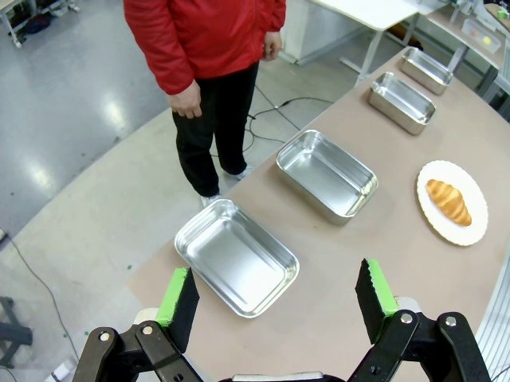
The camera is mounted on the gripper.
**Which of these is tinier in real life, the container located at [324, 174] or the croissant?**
croissant

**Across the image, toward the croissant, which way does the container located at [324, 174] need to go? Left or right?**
right

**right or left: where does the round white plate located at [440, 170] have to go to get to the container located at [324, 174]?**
left

